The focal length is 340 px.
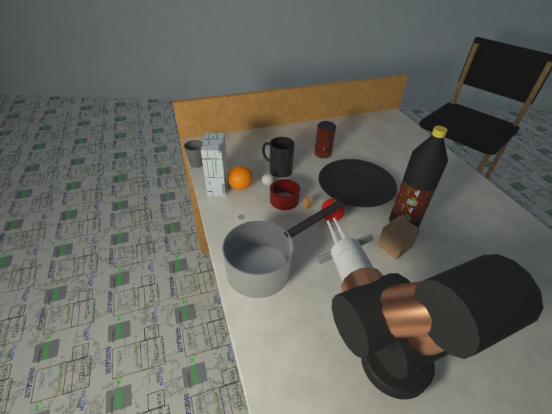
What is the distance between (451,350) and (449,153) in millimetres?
1032

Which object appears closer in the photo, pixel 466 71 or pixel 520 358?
pixel 520 358

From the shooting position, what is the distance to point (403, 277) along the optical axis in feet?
1.884

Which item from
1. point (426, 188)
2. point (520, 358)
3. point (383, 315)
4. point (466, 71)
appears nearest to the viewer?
point (383, 315)

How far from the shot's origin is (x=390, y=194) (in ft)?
3.555

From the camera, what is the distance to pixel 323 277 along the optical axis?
860 mm

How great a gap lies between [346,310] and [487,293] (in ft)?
0.683

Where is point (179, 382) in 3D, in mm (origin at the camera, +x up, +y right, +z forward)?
(-684, -375, 1324)

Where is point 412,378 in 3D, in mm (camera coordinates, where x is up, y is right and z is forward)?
(-328, 261, 650)

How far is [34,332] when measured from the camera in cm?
145.7

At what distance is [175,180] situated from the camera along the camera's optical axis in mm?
2256

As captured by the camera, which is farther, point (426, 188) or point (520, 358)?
point (426, 188)

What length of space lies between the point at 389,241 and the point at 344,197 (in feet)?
0.761

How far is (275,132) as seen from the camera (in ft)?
4.549

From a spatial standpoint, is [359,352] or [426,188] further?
[426,188]

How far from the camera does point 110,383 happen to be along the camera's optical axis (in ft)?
4.317

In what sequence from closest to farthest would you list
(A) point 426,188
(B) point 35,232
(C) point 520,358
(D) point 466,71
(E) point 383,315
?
1. (E) point 383,315
2. (C) point 520,358
3. (A) point 426,188
4. (B) point 35,232
5. (D) point 466,71

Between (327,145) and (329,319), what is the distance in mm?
649

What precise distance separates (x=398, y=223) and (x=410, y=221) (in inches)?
2.69

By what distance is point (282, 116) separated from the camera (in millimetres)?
1411

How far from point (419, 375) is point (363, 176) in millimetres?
670

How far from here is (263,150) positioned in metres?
1.175

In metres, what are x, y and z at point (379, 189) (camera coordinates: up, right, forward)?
(0.058, 0.341, 1.122)
